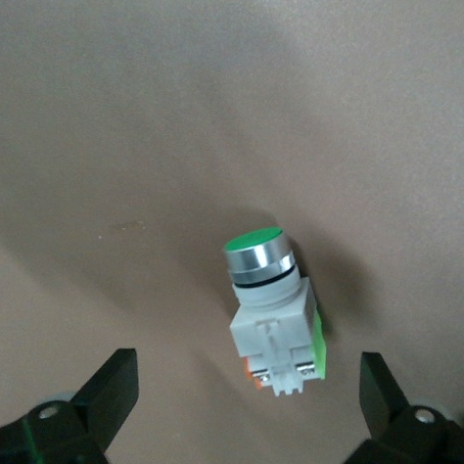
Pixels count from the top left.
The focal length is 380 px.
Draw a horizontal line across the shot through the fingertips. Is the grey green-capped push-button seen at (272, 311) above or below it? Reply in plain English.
In the shot, the grey green-capped push-button seen at (272, 311) is above the fingertips.
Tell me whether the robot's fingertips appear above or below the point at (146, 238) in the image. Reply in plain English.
In the image, the robot's fingertips are below the point at (146, 238).
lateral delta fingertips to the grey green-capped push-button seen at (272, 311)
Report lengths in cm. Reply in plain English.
The side offset from the fingertips to the grey green-capped push-button seen at (272, 311) works out to 1.0 centimetres to the right.
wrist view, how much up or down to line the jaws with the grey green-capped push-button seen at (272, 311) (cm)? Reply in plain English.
In the tool frame, the up-or-down offset from the tool line to the grey green-capped push-button seen at (272, 311) is 3.5 centimetres up.
